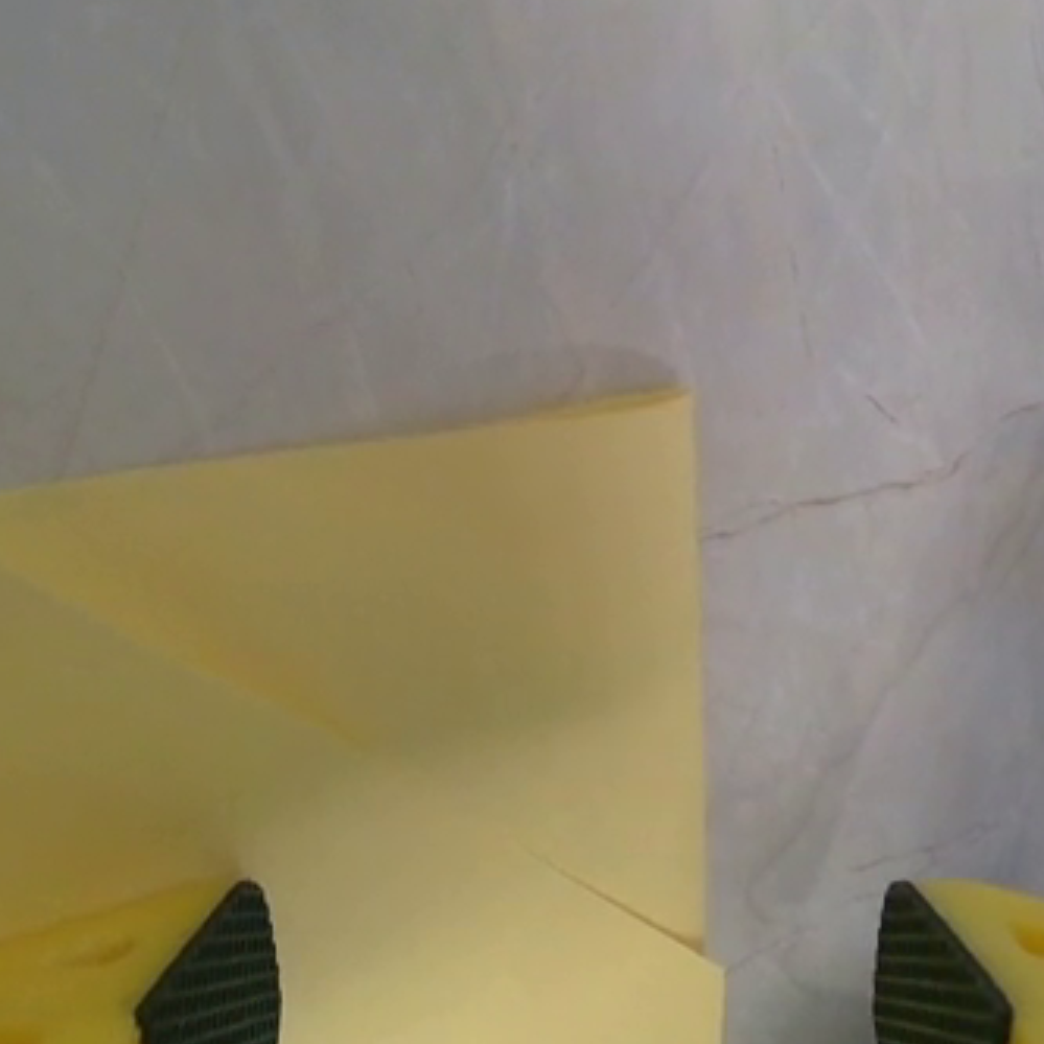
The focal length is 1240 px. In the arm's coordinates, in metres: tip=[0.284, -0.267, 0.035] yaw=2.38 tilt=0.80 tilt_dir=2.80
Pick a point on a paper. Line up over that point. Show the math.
Paper: pixel (421, 634)
Going straight down, the gripper lands at: (425, 867)
Offset right in the picture ≈ 0.001 m
Offset up in the picture ≈ 0.021 m
Picture right, in the arm's axes = (cos(yaw), sin(yaw)) = (cos(2.38), sin(2.38)) = (-0.724, 0.690)
Picture up, in the arm's axes = (-sin(yaw), cos(yaw)) = (-0.690, -0.724)
Move = offset right × picture right + offset up × picture up = 0.001 × (-0.724, 0.690) + 0.021 × (-0.690, -0.724) = (-0.015, -0.015) m
Goal = tip + move = (0.284, -0.267) + (-0.015, -0.015) = (0.269, -0.282) m
Length of the move = √((-0.015)² + (-0.015)²) = 0.021 m
Already lined up (within 0.02 m)? 0.021 ≥ 0.02, so no
